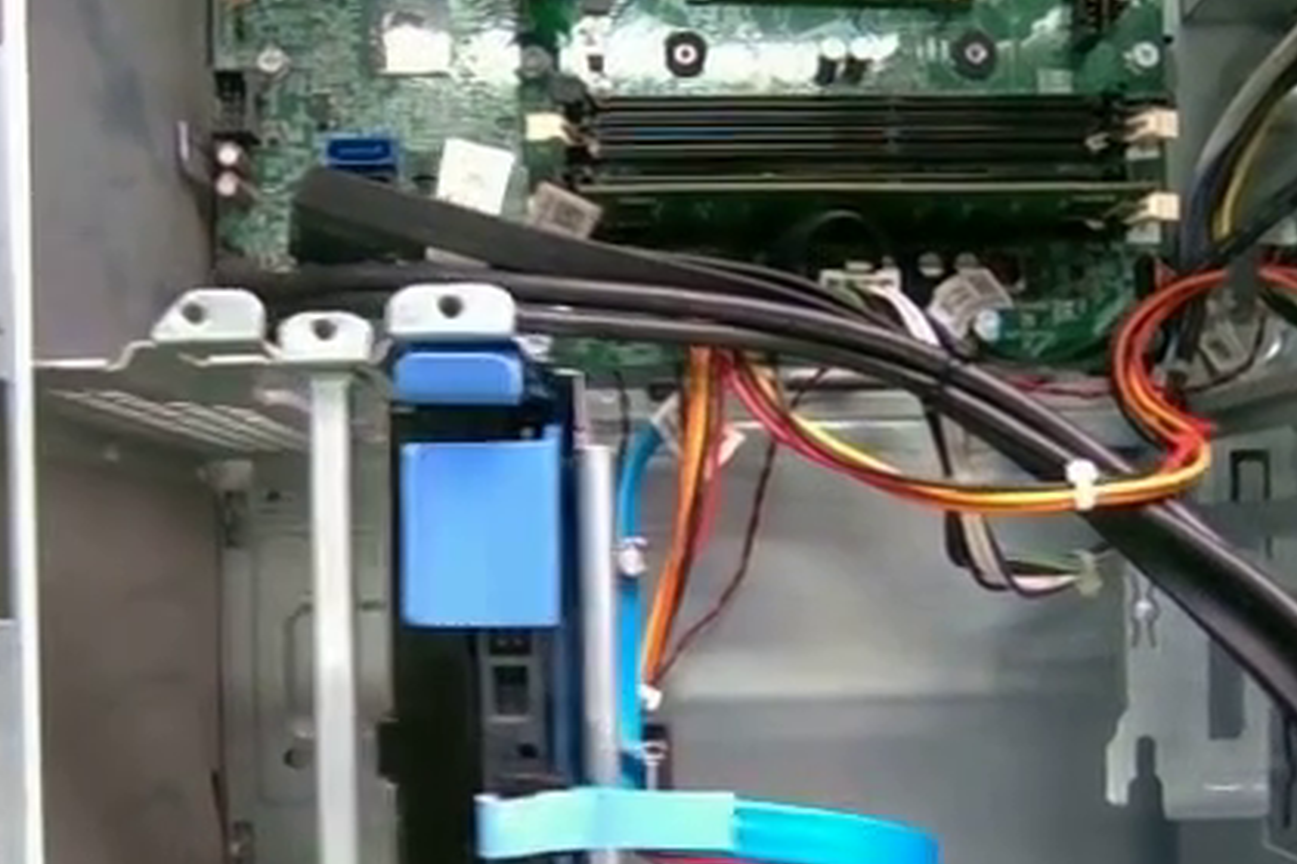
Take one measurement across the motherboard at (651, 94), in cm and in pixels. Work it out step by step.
True size ≈ 24.1 cm
Edges: (218, 94), (1162, 94)
Size in the image = 1162 − 218 = 944 px
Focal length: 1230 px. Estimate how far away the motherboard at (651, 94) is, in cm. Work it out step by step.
Depth = focal length × true size ÷ size in the image = 1230 × 24.1 ÷ 944 = 31.4 cm
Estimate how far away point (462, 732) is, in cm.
17.9
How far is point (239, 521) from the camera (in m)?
0.33
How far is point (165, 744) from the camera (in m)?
0.28
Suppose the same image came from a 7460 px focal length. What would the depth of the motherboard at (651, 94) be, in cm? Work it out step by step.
Depth = focal length × true size ÷ size in the image = 7460 × 24.1 ÷ 944 = 190.5 cm
